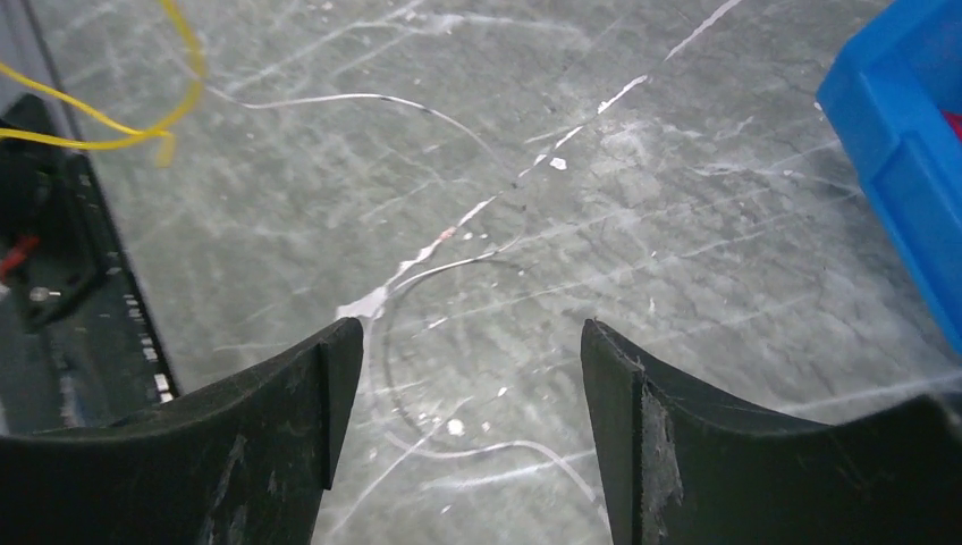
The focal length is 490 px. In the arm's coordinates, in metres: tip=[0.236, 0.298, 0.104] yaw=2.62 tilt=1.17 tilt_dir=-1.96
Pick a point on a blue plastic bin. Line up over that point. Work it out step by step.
Blue plastic bin: pixel (889, 90)
Going straight down, the gripper lands at: (534, 361)
Gap right in the image ≈ 0.137 m
Gap up in the image ≈ 0.082 m
Image right, in the arm's axes = (cos(yaw), sin(yaw)) = (cos(2.62), sin(2.62)) = (-0.867, 0.498)
Image up, in the arm's axes = (-sin(yaw), cos(yaw)) = (-0.498, -0.867)
Move = gap right × image right + gap up × image up = 0.137 × (-0.867, 0.498) + 0.082 × (-0.498, -0.867) = (-0.160, -0.003) m
New position = tip + move = (0.236, 0.298) + (-0.160, -0.003) = (0.076, 0.295) m
Length of the move = √((-0.160)² + (-0.003)²) = 0.160 m
Already lined up (within 0.02 m)? 0.160 ≥ 0.02, so no
